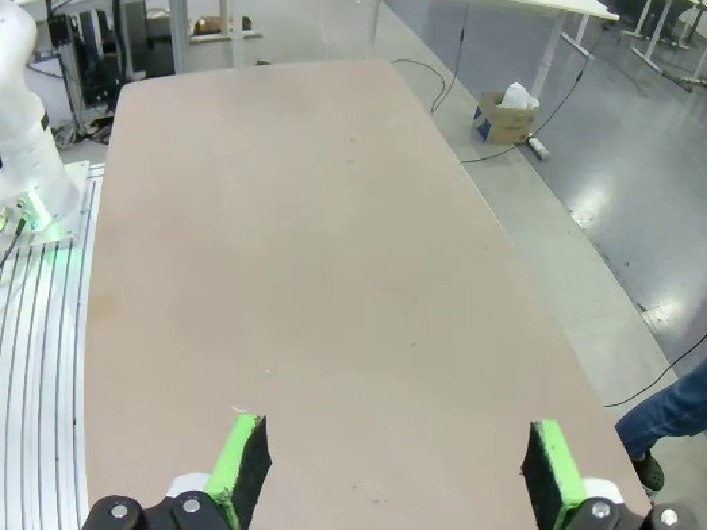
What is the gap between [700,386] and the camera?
0.921 meters

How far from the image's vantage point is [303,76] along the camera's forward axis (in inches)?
38.54

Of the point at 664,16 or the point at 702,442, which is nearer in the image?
the point at 702,442

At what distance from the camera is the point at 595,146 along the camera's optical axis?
2.654 metres

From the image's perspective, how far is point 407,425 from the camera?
50.6 cm

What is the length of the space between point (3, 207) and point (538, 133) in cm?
267.8

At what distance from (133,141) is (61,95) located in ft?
6.247

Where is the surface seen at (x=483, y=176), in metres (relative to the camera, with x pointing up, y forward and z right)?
(0.440, 2.305, 0.639)

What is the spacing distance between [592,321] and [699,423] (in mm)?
858

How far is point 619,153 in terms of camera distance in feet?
8.677

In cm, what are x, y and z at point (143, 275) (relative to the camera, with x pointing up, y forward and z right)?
(-1.2, 60.7, -28.1)

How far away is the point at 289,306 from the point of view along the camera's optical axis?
0.597m

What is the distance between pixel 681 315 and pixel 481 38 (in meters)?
2.683

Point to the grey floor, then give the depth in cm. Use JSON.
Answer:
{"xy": [690, 141], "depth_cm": 295.5}

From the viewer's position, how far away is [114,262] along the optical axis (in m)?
0.617

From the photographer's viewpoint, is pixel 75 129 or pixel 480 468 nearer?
pixel 480 468

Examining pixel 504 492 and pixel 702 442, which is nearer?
pixel 504 492

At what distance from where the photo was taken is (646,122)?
3.011 metres
